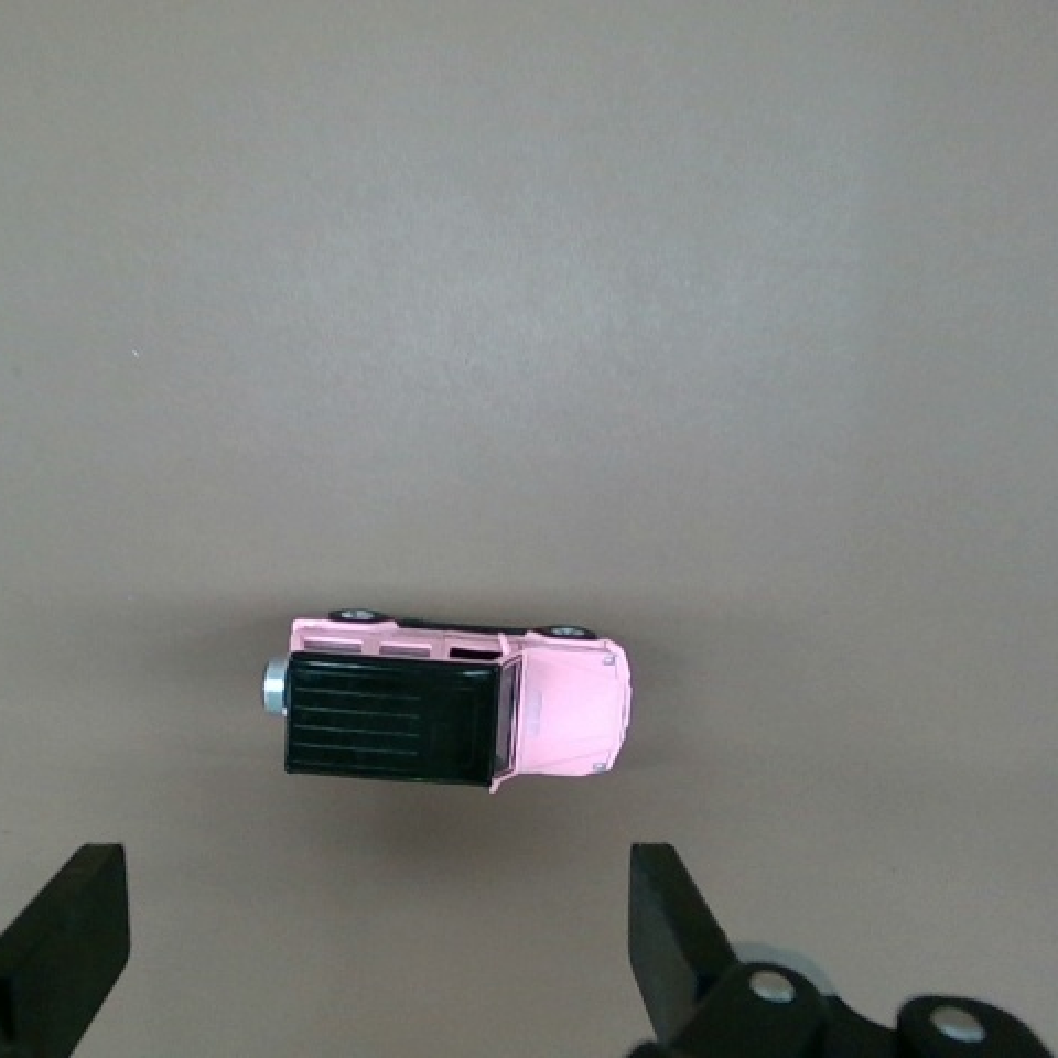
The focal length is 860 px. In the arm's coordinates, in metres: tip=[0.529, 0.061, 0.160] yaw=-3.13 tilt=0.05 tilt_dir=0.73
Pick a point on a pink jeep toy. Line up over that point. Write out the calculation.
Pink jeep toy: at (380, 695)
Going straight down, the gripper lands at: (418, 680)
Offset right in the picture: about -0.013 m
Offset up in the picture: about -0.005 m
Picture right, in the arm's axes = (cos(yaw), sin(yaw)) = (cos(-3.13), sin(-3.13)) = (-1.000, -0.012)
Picture up, in the arm's axes = (-sin(yaw), cos(yaw)) = (0.012, -1.000)
Move = offset right * picture right + offset up * picture up = -0.013 * (-1.000, -0.012) + (-0.005) * (0.012, -1.000) = (0.013, 0.005) m
Target = tip + move = (0.529, 0.061) + (0.013, 0.005) = (0.542, 0.066) m
Length of the move = sqrt(0.013^2 + 0.005^2) = 0.014 m
Lined up before the move (within 0.02 m)? 0.014 < 0.02, so yes
